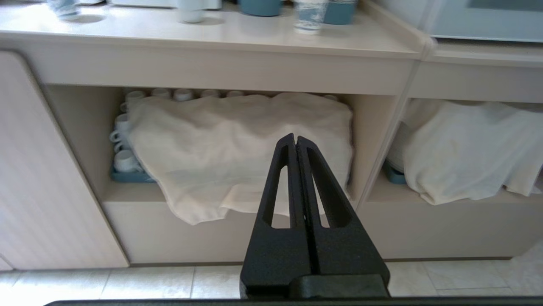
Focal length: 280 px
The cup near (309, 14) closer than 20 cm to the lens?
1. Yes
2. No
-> 2. No
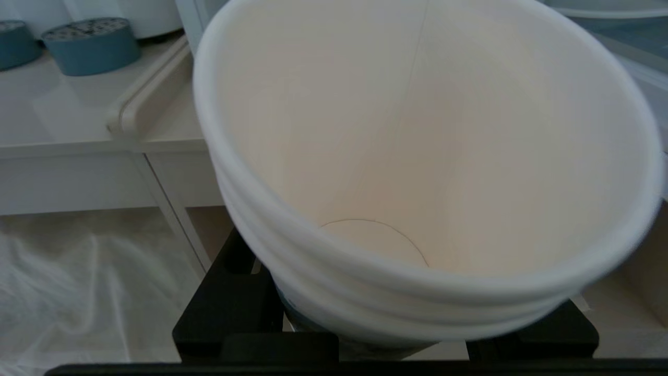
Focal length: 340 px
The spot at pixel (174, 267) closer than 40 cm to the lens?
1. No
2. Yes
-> 1. No
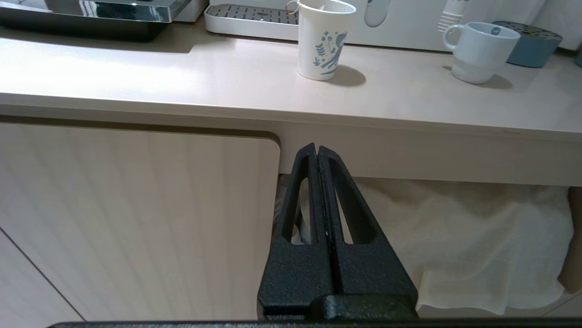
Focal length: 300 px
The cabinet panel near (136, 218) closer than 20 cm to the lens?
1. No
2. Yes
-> 1. No
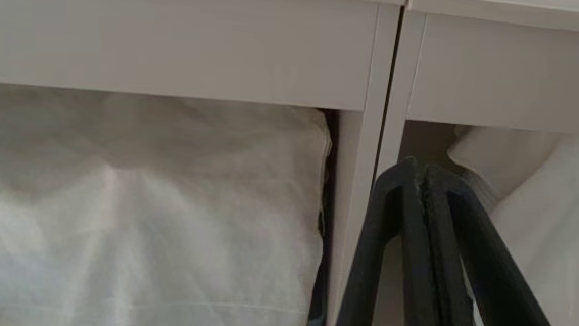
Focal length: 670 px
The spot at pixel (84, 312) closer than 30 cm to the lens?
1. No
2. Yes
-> 1. No
